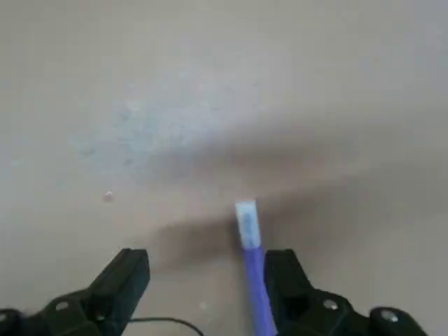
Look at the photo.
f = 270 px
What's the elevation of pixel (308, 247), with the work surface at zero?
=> 0.0 cm
